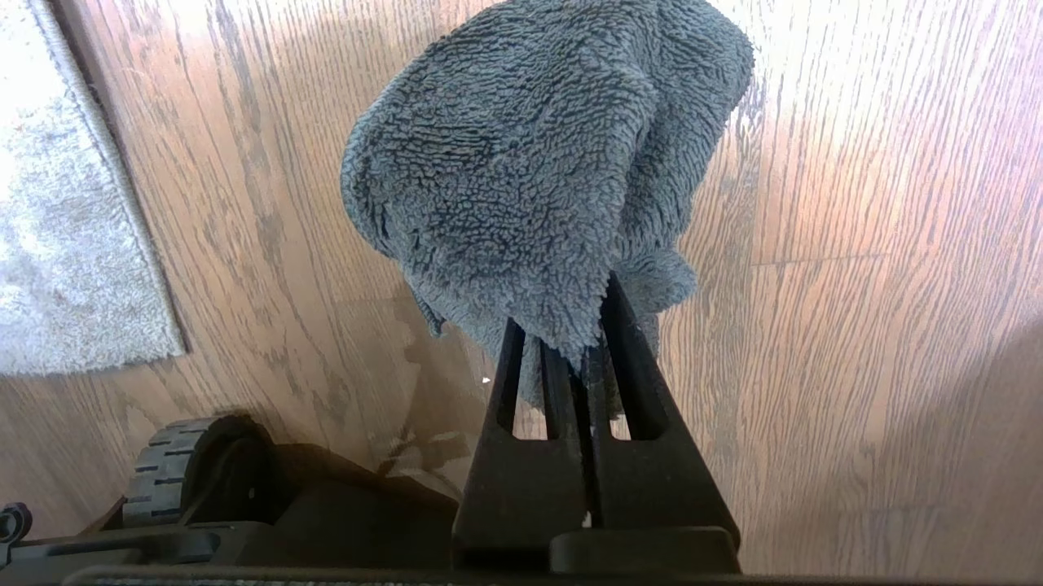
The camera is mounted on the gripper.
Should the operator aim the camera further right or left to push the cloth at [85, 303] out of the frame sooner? right
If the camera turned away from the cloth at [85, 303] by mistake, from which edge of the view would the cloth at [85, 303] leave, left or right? left
